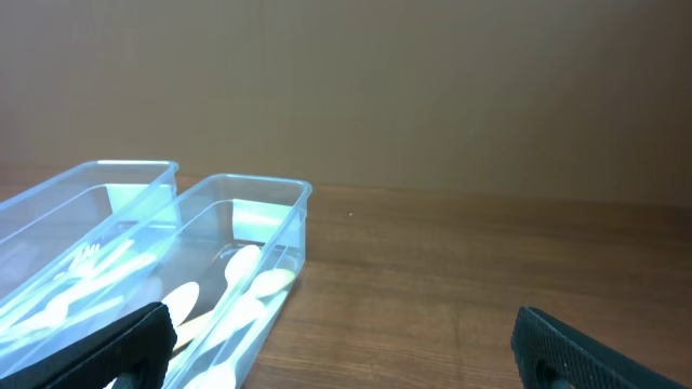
Which is the closer of the two, pixel (181, 345) or pixel (64, 354)?
Options: pixel (181, 345) | pixel (64, 354)
pixel (64, 354)

Estimate depth: pixel (484, 225).
Options: 52.1 cm | 86.2 cm
52.1 cm

Can you estimate how far pixel (16, 175) is from pixel (484, 225)?
Options: 87.5 cm | 49.9 cm
87.5 cm

how far away is pixel (16, 175) from the camera in this shot
Options: 68.6 cm | 127.1 cm
68.6 cm

